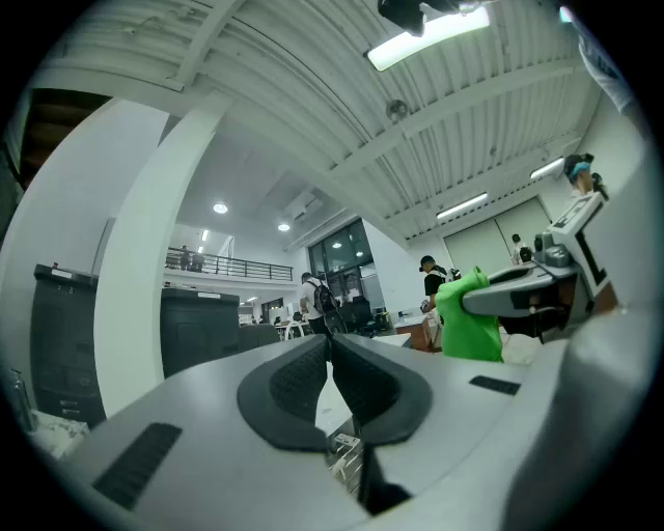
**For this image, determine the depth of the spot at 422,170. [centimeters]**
203.8 cm

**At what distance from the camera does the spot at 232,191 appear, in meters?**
4.251 m

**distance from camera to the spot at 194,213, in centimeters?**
427.7 cm

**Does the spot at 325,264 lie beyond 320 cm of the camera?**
Yes

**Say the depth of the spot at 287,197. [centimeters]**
501.8 cm

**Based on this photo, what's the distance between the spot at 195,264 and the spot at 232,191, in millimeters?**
2870 mm

